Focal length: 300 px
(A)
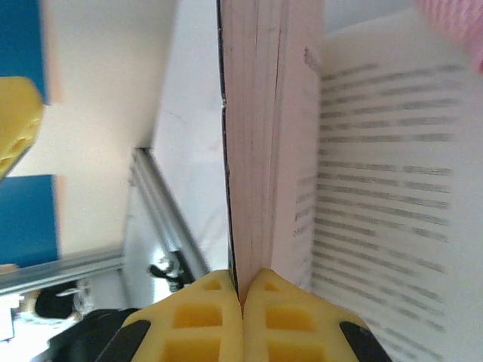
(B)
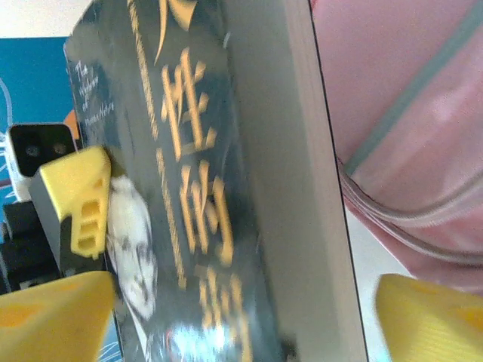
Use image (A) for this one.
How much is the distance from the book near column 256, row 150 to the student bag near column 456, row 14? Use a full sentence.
The Euclidean distance from the book near column 256, row 150 to the student bag near column 456, row 14 measures 113 mm.
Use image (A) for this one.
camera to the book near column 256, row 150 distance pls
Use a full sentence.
As far as I can tell, the book near column 256, row 150 is 81 mm from the camera.
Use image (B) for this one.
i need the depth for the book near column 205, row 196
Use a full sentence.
The book near column 205, row 196 lies at roughly 89 mm from the camera.
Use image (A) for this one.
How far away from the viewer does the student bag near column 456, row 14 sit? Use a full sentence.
The camera depth at the student bag near column 456, row 14 is 123 mm.
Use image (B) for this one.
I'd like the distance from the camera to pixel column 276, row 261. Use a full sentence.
The distance from the camera to pixel column 276, row 261 is 74 mm.
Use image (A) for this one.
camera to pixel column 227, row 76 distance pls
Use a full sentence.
Pixel column 227, row 76 is at a depth of 69 mm.
